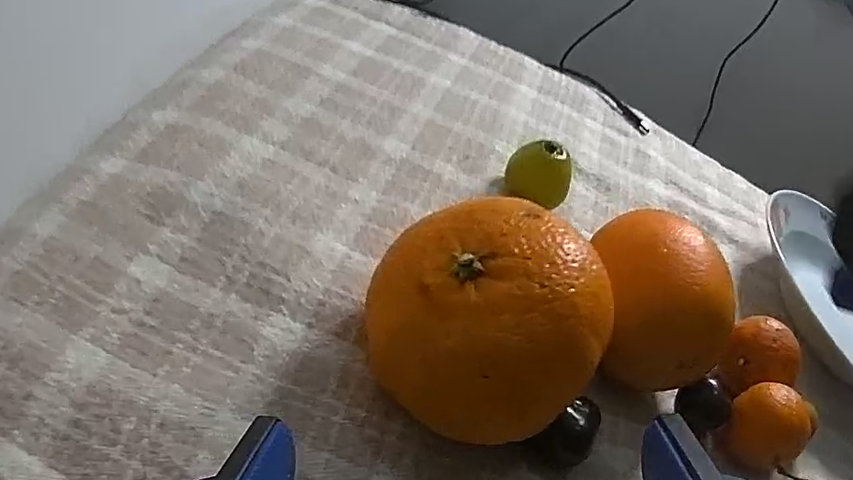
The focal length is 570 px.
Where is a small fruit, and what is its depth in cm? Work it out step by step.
Position in the image: (540, 173)
Endpoints: (507, 159), (571, 182)
Apparent span = √((571 − 507)² + (182 − 159)²) = 68 px
True span ≈ 3.2 cm
Distance = focal length × true span ÷ apparent span = 570 × 3.2 ÷ 68 = 26.8 cm
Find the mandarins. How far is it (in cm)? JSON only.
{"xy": [760, 352], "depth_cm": 22.1}
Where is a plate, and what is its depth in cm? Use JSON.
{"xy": [804, 251], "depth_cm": 34.8}
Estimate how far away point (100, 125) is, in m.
0.204
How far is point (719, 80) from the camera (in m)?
0.613
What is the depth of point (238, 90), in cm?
24.4
